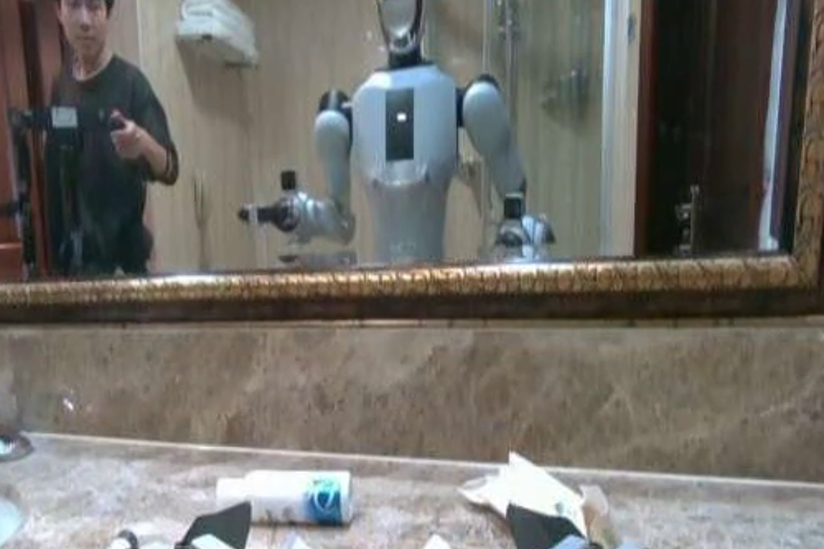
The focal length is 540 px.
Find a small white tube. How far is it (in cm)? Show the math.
Location: (287, 498)
Endpoints: (218, 496), (351, 499)
Apparent size = √((351 - 218)² + (499 - 496)²) = 133 px
Real size ≈ 13.9 cm
Distance = focal length · real size / apparent size = 540 · 13.9 / 133 = 56.4 cm
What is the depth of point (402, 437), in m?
0.655
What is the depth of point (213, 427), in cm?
73.2
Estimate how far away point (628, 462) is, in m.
0.581
